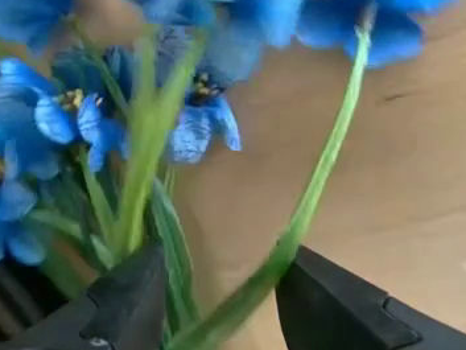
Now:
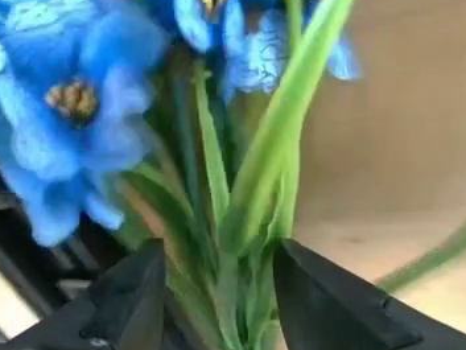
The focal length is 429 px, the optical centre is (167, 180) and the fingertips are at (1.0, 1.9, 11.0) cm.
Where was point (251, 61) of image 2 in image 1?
[176, 145]
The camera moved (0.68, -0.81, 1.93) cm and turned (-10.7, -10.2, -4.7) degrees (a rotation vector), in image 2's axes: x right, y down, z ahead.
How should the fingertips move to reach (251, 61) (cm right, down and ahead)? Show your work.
In image 1: (176, 145)
Lens distortion: small
Corrected for the turn = (176, 145) rotated by (10.7, 10.2, 4.7) degrees = (262, 65)
Shift in x = 262 - 251 = 11 px
Pixels from centre = 262 - 167 = 95 px
Depth = (focal length × move right - pixels from centre × move ahead) / shift = (429 × 0.68 - 95 × 1.93) / 11 = (291.72 - 183.35) / 11 = 108.37 / 11 = 9.9 cm
Right of the camera = (x - centre x) × depth / focal length = (251 - 167) × 9.9 / 429 = 1.9 cm
Down from the camera = (y - centre y) × depth / focal length = (61 - 180) × 9.9 / 429 = -2.7 cm
From the fingertips = (right, down, depth) - fingertips = (1.9, -2.7, 9.9) - (1.0, 1.9, 11.0) = (0.9, -4.6, -1.1) cm
Would the fingertips close on that exact spot? no
